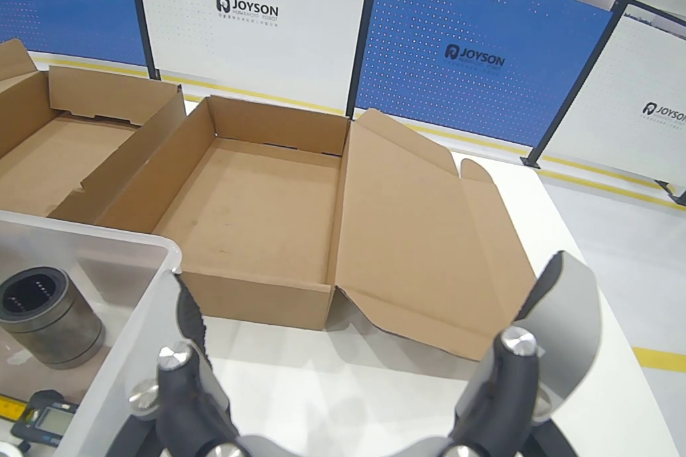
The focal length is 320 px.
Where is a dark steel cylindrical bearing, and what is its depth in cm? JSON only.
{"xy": [50, 309], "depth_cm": 20.6}
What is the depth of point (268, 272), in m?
0.343
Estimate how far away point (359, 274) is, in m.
0.282
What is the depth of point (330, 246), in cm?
35.4
